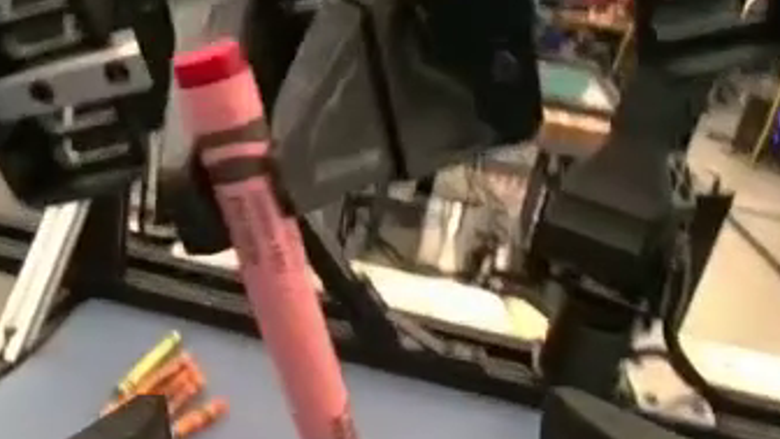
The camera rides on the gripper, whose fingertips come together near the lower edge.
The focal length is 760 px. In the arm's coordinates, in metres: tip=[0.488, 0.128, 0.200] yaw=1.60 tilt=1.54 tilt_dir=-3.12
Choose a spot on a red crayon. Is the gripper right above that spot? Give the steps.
Red crayon: at (284, 312)
Spot straight below the gripper: below the image
Gap right in the image ≈ -0.013 m
Gap up in the image ≈ 0.002 m
Image right, in the arm's axes = (cos(yaw), sin(yaw)) = (cos(1.60), sin(1.60)) = (-0.029, 1.000)
Image up, in the arm's axes = (-sin(yaw), cos(yaw)) = (-1.000, -0.029)
Move = gap right × image right + gap up × image up = -0.013 × (-0.029, 1.000) + 0.002 × (-1.000, -0.029) = (-0.002, -0.013) m
Target = tip + move = (0.488, 0.128) + (-0.002, -0.013) = (0.486, 0.115) m
Distance to move = √((-0.002)² + (-0.013)²) = 0.013 m
Lined up (within 0.02 m)? 0.013 < 0.02, so yes
